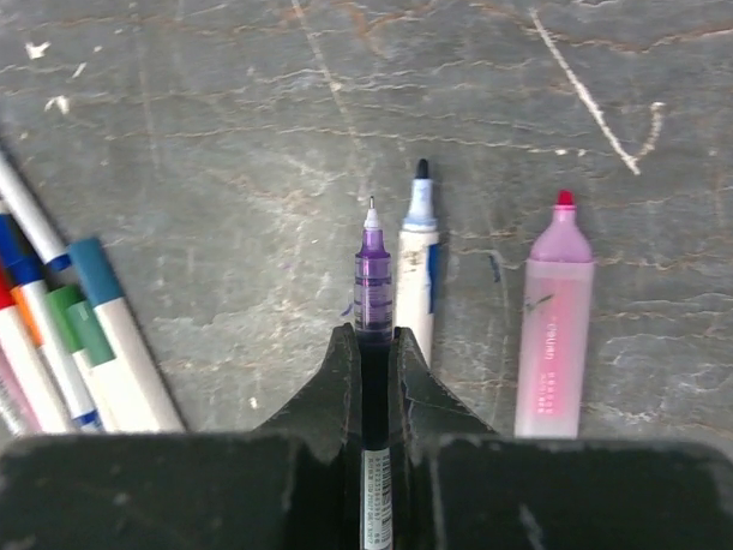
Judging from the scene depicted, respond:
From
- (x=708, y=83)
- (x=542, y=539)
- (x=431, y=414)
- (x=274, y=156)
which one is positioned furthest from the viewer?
(x=274, y=156)

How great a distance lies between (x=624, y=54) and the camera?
17.6 centimetres

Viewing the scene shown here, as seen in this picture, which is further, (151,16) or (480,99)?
(151,16)

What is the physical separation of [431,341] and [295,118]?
4.13 inches

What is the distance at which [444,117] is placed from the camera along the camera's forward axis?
195 millimetres

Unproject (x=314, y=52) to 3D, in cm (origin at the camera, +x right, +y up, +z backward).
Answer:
(-2.0, 8.6, -20.2)

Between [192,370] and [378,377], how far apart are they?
163 millimetres

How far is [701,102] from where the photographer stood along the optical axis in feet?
0.567

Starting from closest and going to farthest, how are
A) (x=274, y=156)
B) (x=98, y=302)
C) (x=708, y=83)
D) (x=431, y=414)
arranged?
(x=431, y=414) < (x=708, y=83) < (x=274, y=156) < (x=98, y=302)

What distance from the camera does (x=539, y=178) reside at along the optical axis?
0.191 m

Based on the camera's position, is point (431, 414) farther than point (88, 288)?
No

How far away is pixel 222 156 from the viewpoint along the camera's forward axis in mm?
220

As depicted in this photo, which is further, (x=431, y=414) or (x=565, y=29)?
(x=565, y=29)

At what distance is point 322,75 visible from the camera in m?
0.203

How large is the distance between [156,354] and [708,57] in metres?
0.254

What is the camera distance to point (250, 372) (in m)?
0.238

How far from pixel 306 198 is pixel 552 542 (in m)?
0.194

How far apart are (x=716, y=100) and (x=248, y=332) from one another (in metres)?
0.202

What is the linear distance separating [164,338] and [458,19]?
18.6 centimetres

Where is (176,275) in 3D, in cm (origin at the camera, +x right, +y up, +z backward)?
(-8.5, 0.0, -23.7)

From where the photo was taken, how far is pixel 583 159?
0.186 meters

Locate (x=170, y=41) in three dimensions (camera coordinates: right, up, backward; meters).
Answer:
(-0.080, 0.096, -0.216)

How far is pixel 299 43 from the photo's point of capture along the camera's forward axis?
203 mm
